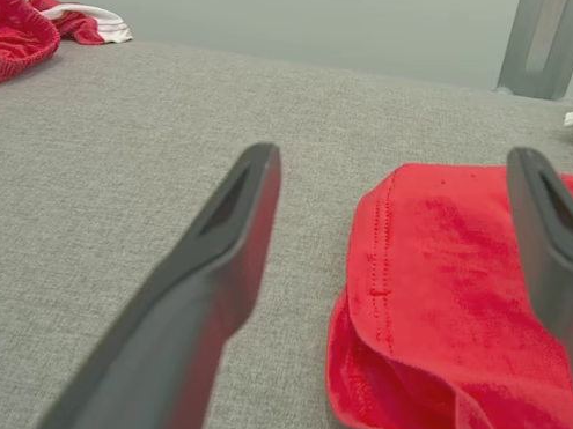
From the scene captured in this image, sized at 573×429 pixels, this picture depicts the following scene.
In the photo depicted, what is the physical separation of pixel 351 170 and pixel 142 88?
164mm

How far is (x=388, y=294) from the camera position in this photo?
23.6 cm

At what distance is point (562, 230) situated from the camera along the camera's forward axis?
79mm

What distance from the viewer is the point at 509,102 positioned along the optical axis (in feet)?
1.38

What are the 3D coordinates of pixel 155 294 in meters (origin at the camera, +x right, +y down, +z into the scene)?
(-0.016, 0.010, 0.077)

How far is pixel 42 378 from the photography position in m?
0.23

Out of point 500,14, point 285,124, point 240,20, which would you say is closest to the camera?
point 285,124

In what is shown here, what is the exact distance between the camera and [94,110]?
0.37m

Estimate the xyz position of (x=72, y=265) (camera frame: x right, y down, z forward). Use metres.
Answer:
(-0.092, 0.021, 0.268)

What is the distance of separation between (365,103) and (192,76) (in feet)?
0.42

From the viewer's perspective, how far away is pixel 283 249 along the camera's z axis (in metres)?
0.28

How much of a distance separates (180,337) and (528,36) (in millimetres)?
737

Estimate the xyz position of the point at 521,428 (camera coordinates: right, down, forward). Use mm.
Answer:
(80, 73, 192)

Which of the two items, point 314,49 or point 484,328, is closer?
point 484,328

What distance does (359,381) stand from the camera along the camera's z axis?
0.694 feet

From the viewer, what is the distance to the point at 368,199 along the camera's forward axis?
272mm

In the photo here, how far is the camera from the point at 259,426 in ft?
0.70

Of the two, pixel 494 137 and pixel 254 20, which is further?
pixel 254 20

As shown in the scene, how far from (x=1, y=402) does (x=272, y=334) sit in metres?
0.10

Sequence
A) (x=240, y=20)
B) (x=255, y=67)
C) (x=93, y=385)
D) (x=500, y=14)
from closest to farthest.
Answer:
(x=93, y=385) < (x=255, y=67) < (x=500, y=14) < (x=240, y=20)

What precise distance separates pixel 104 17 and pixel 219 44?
29.9cm

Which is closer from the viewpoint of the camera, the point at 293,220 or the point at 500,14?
the point at 293,220

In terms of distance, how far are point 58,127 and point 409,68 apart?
0.51m
